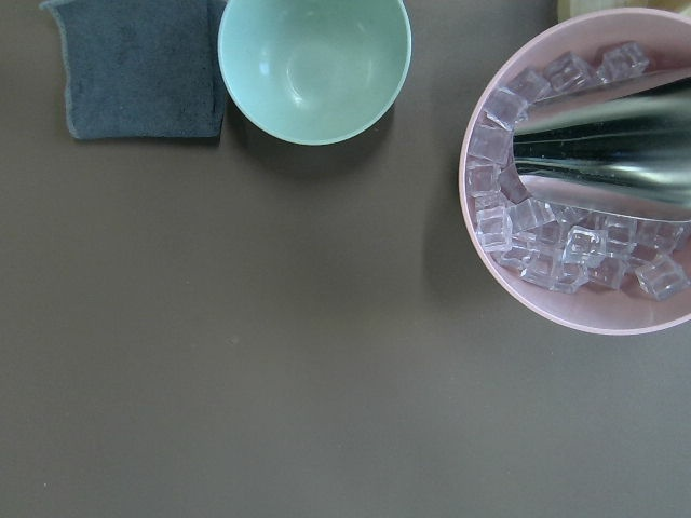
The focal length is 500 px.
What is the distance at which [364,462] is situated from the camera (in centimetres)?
42.7

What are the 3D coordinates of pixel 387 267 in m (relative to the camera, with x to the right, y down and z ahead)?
(0.033, 0.008, 0.413)

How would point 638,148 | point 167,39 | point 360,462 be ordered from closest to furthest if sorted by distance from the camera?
point 638,148, point 167,39, point 360,462

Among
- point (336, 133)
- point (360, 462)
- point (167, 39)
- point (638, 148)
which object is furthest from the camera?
point (360, 462)

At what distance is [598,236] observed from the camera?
1.134 feet

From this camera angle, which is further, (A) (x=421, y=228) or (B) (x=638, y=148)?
(A) (x=421, y=228)

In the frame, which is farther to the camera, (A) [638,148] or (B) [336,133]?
(B) [336,133]

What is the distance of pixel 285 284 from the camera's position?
16.45 inches

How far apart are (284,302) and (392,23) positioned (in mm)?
231

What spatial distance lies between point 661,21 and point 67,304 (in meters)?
0.485

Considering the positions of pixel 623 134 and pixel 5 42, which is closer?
pixel 623 134

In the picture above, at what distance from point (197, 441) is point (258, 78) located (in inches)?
12.08

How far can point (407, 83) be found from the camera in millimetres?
400

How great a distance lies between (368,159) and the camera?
1.334 feet

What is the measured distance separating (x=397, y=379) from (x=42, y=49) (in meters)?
0.403

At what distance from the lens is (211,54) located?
1.304 ft

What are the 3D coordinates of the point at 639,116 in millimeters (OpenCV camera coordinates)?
(178, -86, 303)

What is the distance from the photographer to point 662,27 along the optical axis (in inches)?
12.02

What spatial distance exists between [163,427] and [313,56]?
1.101 ft

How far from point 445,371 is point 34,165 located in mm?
386

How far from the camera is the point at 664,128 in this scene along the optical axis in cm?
29.7

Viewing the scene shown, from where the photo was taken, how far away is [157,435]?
0.433 m

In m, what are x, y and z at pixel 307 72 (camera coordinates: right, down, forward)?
(-0.031, -0.146, 0.394)
